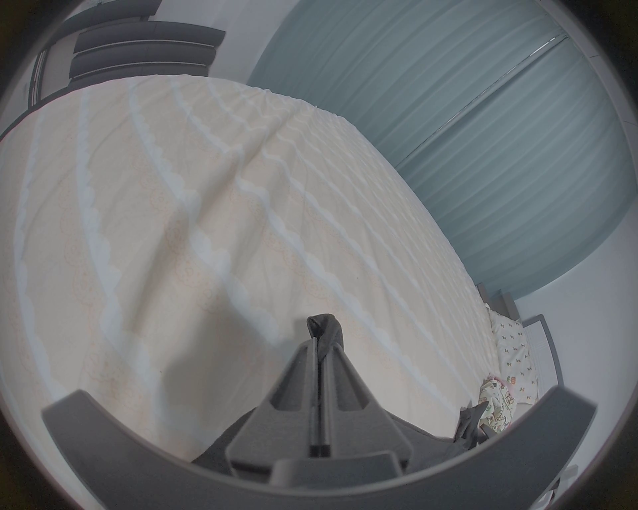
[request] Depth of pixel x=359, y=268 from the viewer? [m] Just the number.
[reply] 0.209
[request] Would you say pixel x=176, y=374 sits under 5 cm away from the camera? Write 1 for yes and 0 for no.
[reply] 0
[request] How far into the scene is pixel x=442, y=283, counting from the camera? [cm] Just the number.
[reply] 41.1
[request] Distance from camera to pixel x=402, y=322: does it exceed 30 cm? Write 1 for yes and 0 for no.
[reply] 0
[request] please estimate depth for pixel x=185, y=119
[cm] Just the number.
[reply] 15.9
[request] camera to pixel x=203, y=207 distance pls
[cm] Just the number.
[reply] 11.6
